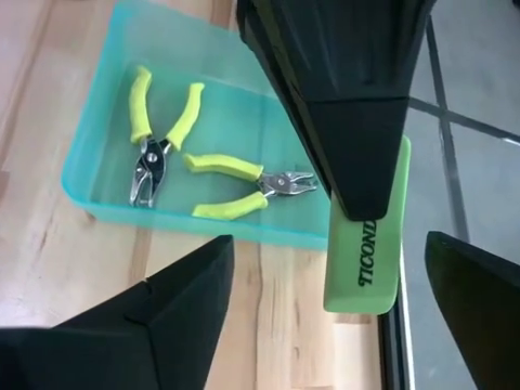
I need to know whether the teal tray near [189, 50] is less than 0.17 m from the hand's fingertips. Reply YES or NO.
NO.
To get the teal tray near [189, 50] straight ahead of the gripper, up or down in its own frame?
Up.
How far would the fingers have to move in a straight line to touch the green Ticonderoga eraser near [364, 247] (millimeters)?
9 mm.
